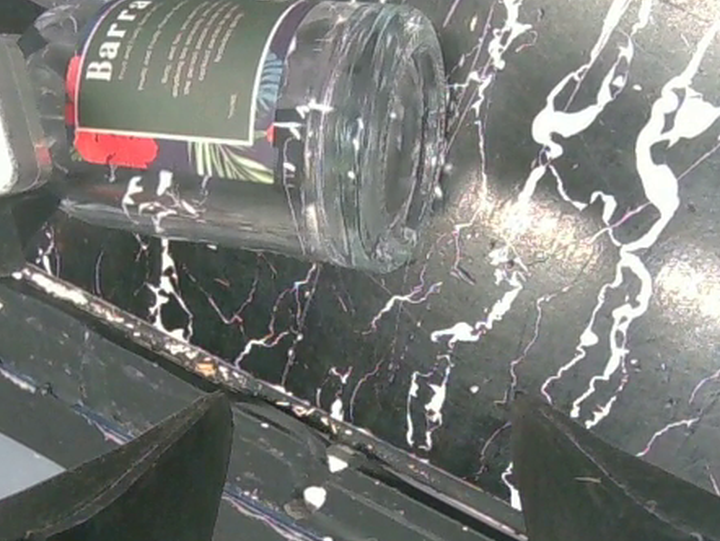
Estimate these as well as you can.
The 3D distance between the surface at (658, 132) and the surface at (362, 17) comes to 121 millimetres.
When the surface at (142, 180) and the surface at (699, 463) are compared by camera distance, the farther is the surface at (699, 463).
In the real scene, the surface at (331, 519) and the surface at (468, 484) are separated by 92 millimetres, point to point.
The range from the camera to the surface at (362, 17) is 208 millimetres.
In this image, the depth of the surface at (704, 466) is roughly 276 millimetres.
